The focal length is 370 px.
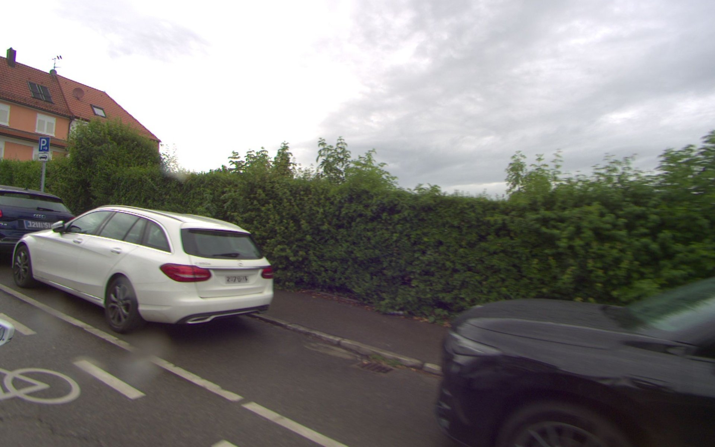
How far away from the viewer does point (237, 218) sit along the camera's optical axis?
8.85m

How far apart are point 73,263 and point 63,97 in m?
44.1

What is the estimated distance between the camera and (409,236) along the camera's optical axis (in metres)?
6.89

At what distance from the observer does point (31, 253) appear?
5.55m

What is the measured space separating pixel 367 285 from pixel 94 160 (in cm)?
1036

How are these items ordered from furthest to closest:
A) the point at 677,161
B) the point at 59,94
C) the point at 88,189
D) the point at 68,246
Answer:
the point at 59,94 > the point at 88,189 > the point at 677,161 > the point at 68,246

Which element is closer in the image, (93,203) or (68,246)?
(68,246)

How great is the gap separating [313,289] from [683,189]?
21.0ft

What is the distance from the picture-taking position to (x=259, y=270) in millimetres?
4938

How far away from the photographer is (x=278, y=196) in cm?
832

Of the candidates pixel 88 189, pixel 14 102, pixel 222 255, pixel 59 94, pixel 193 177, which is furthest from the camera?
pixel 59 94

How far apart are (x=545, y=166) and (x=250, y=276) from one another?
8.16 meters

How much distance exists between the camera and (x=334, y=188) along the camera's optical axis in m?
8.02

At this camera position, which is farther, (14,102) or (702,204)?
(14,102)

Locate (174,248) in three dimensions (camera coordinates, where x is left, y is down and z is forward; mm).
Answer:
(2126, 167, 4238)

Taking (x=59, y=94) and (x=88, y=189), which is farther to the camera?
(x=59, y=94)

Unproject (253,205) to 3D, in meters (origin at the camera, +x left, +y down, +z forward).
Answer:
(2.48, -0.64, 8.62)

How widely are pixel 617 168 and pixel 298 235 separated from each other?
577 centimetres

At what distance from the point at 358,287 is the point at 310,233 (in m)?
1.54

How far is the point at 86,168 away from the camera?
12126mm

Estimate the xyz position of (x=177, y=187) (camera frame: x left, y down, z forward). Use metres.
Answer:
(4.97, -1.22, 10.07)

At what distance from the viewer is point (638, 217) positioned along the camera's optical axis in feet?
16.8

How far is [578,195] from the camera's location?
216 inches
